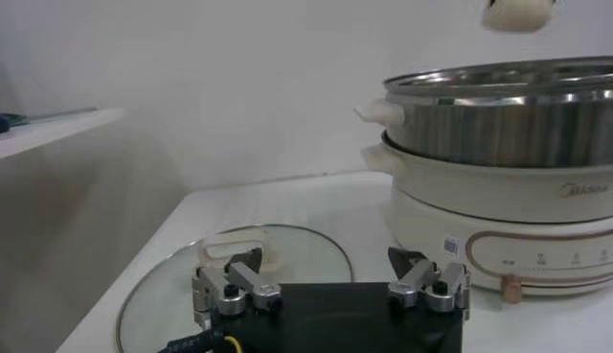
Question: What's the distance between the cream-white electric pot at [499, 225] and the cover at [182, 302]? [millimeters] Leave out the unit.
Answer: 362

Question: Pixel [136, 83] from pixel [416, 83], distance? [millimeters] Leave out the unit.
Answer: 559

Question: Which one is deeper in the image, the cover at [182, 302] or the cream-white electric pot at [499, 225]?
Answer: cover

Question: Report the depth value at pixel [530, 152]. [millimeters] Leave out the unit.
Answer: 268

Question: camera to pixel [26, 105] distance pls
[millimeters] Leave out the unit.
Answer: 659

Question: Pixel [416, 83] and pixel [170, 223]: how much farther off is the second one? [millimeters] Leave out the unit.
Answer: 126

